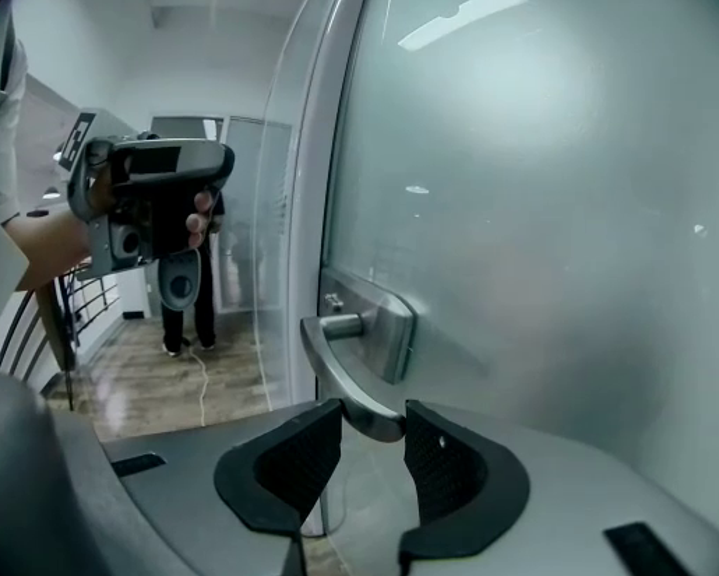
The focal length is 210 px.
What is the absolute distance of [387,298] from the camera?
0.522ft

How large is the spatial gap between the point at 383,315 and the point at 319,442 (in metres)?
0.097

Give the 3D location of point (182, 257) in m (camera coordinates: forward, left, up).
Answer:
(0.169, 0.169, 0.030)

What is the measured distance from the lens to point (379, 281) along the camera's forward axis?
0.575ft

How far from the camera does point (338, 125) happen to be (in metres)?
0.219

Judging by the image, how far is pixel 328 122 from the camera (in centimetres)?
21.5

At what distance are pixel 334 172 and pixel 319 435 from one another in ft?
0.839

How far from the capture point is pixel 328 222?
251mm

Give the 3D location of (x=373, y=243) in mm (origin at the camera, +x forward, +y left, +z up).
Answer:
(182, -12, 39)

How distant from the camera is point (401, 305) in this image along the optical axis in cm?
15.3

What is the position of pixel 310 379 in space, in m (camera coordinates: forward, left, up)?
(0.296, 0.074, -0.136)

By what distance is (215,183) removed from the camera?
0.468 feet

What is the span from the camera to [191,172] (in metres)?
0.117

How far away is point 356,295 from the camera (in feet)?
0.580
